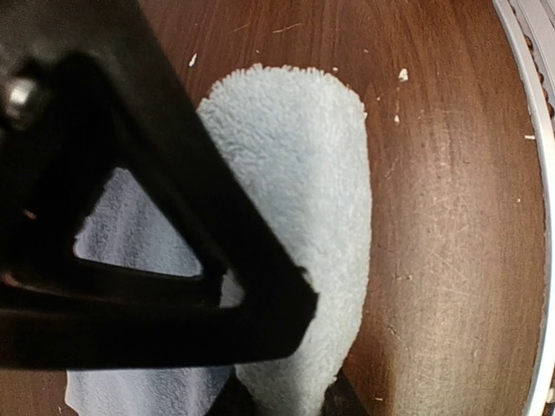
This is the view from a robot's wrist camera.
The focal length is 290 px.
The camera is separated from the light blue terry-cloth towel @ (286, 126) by 3 inches.
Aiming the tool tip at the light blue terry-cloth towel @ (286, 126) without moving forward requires 0 inches to the left and 3 inches up.
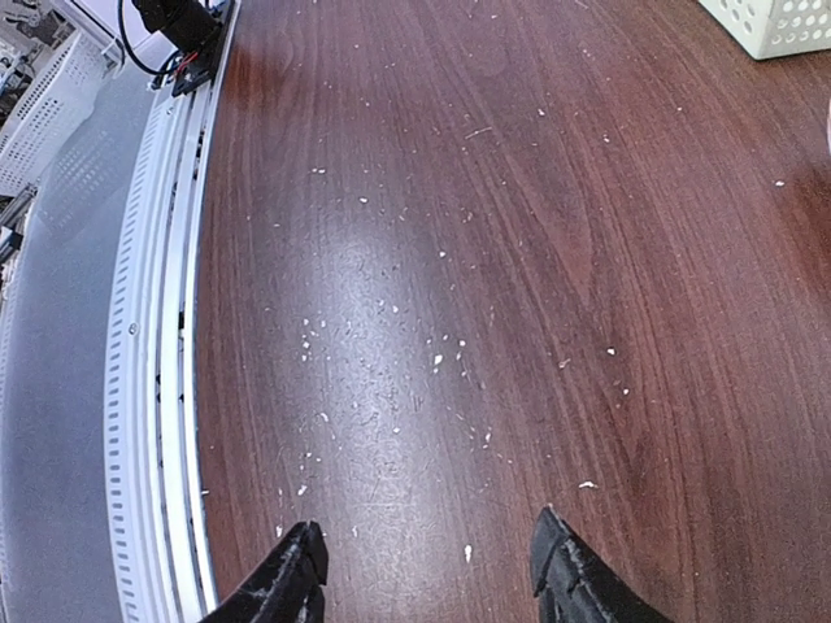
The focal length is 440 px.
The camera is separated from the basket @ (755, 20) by 7 inches.
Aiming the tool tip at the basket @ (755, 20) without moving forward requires 9 inches to the right and 7 inches up.
